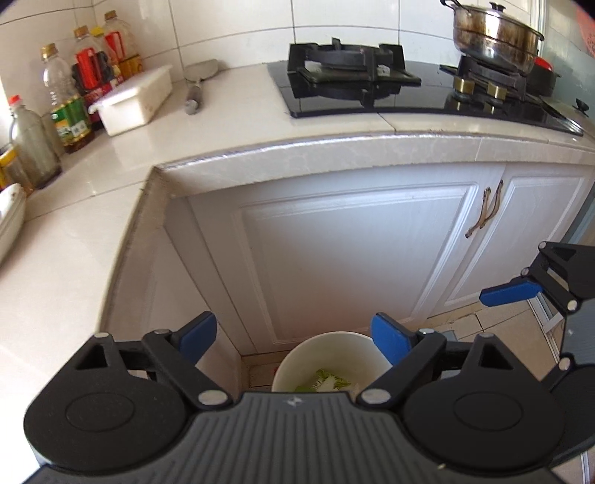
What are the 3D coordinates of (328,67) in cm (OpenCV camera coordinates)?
(7.1, -37.5, 47.9)

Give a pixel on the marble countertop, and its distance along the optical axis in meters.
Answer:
[93,231], 0.220 meters

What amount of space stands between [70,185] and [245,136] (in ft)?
0.88

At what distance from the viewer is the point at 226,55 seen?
622 millimetres

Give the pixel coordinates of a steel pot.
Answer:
(494, 33)

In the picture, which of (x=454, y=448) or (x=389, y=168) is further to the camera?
(x=389, y=168)

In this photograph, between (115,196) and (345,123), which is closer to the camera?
(115,196)

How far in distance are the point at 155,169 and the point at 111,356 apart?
0.908 feet

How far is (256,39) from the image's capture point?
0.60m

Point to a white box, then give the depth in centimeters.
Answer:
(134,99), 35.4 centimeters

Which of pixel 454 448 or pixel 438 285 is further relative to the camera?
pixel 438 285

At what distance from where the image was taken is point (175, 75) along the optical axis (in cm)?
63.0

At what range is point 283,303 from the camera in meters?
0.65

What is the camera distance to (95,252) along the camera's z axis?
0.656 ft

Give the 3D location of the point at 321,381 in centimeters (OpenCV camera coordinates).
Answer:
(6.6, 32.1, 62.6)

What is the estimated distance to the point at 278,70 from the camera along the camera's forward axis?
1.751 feet

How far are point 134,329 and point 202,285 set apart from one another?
36.6cm

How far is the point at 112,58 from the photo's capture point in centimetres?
42.0

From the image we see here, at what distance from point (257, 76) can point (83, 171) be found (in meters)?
0.42

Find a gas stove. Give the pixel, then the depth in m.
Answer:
[353, 70], 0.453 m

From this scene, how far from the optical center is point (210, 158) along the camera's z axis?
30.0 cm
